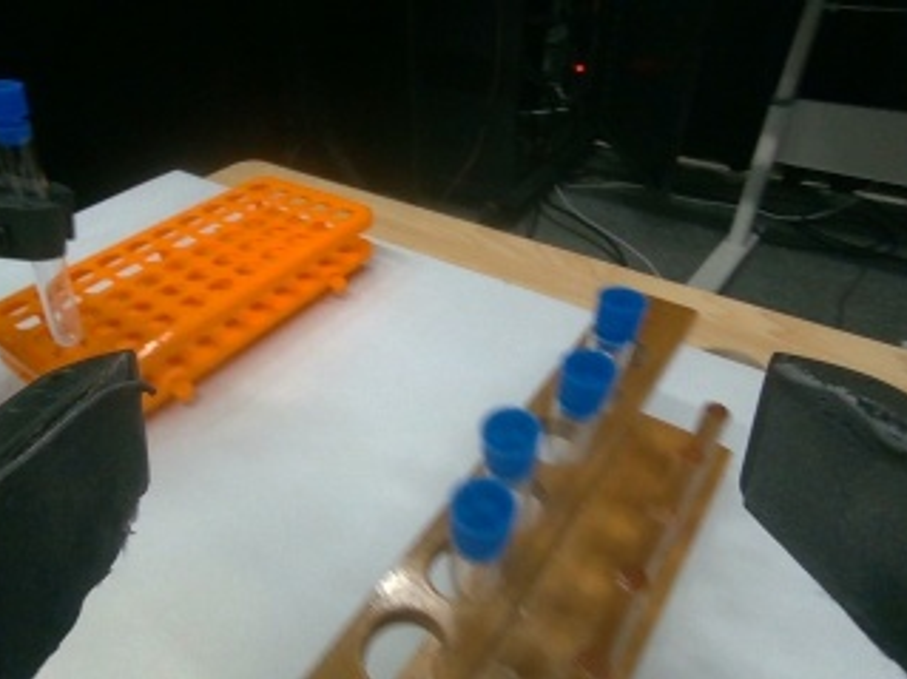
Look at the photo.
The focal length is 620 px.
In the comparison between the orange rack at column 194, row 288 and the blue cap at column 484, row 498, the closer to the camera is the blue cap.
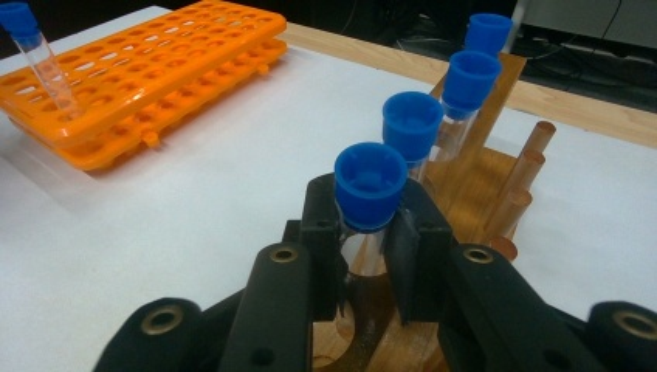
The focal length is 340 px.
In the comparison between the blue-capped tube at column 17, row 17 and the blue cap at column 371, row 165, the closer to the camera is the blue cap.
